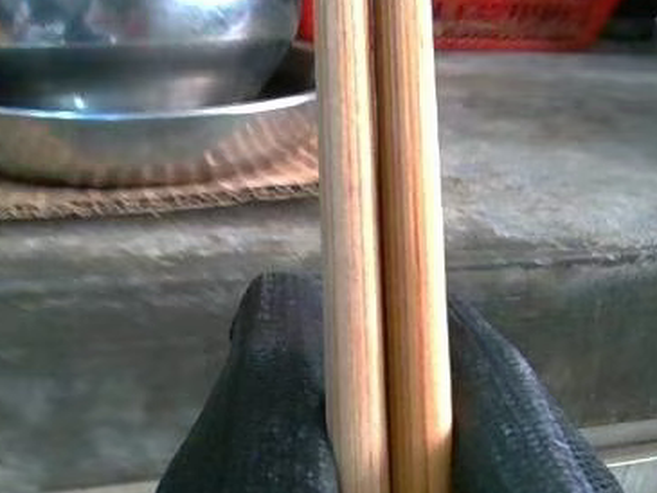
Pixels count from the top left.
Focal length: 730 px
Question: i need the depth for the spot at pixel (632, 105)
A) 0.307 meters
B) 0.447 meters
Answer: B

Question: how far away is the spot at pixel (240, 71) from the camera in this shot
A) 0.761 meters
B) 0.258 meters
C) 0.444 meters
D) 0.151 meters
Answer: B

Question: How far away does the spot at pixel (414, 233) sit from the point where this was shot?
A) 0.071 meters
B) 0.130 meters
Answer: A

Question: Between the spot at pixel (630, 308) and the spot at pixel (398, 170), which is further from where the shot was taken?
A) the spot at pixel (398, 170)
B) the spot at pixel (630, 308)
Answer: B

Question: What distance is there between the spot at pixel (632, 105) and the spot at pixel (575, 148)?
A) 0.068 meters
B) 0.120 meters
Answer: B

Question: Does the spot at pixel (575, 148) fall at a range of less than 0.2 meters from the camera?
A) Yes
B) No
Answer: B

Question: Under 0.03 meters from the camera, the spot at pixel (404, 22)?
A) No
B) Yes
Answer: A

